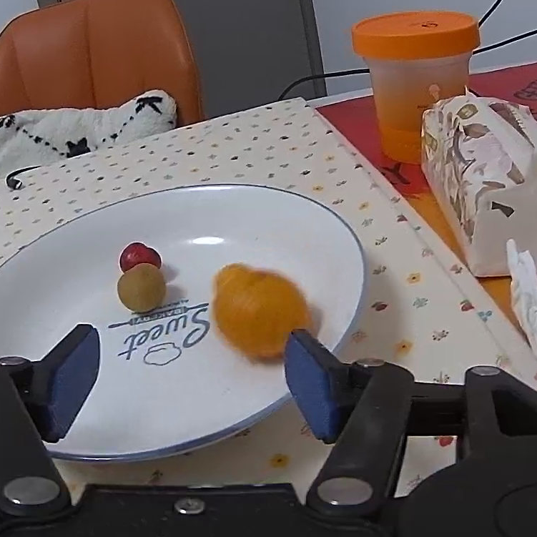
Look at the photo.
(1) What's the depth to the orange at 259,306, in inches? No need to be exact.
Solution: It's 9 inches away.
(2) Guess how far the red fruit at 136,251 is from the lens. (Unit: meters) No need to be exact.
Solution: 0.31 meters.
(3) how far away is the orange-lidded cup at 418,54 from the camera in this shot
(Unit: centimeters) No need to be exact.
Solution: I'd estimate 34 centimeters.
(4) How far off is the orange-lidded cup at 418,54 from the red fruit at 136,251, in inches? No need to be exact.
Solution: It's about 9 inches.
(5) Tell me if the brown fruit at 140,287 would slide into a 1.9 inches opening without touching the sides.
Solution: yes
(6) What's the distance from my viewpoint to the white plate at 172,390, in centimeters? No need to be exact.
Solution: Roughly 23 centimeters from the viewpoint.
